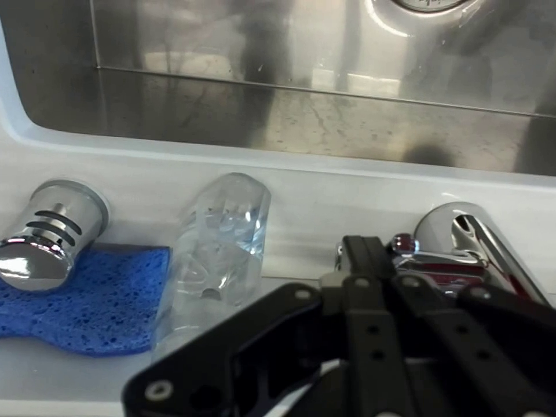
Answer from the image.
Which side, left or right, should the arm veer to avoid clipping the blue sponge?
right
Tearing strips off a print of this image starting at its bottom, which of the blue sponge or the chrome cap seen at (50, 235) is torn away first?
the blue sponge
